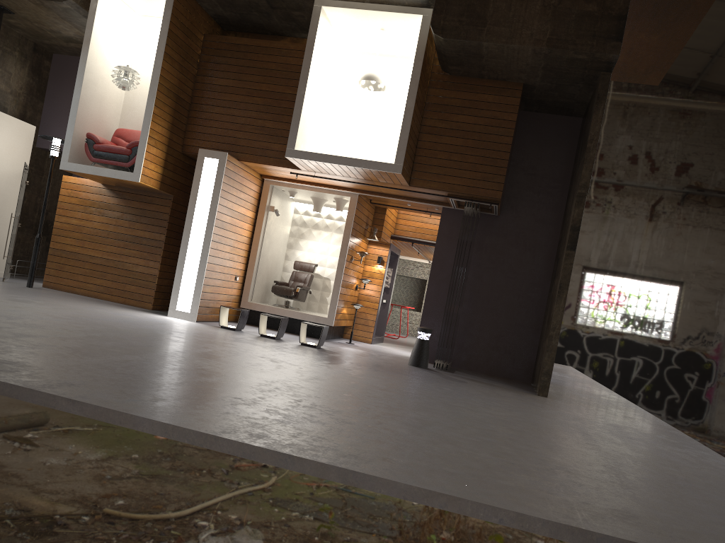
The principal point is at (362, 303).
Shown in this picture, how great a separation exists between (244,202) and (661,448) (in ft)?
28.1

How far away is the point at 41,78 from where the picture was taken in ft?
45.6

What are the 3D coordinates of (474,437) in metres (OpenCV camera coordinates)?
(0.96, 1.15, 5.37)

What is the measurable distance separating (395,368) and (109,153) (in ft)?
20.8

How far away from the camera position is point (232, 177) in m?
11.5

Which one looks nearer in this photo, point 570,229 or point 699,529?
point 699,529

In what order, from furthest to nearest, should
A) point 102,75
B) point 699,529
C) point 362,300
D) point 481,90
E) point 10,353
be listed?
point 362,300 → point 102,75 → point 481,90 → point 10,353 → point 699,529

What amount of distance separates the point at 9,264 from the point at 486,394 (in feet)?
32.0

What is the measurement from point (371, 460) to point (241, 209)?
9.04 m

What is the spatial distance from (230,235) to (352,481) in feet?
29.4

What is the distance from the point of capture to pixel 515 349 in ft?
38.9

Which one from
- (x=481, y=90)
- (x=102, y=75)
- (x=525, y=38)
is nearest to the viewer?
(x=525, y=38)

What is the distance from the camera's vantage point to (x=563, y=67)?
31.8 feet

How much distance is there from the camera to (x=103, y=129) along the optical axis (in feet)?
38.9

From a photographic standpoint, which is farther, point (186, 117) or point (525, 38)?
point (186, 117)

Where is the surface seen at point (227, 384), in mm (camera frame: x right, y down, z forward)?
(-1206, 736, 5606)

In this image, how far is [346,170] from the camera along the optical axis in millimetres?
10653

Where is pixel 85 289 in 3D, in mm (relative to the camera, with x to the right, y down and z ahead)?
(-5429, -260, 12281)

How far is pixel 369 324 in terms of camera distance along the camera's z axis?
554 inches

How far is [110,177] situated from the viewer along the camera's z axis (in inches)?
431

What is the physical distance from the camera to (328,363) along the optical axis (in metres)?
8.82

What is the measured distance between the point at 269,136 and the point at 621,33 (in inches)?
238

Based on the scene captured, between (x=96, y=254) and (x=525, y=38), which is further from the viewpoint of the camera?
(x=96, y=254)
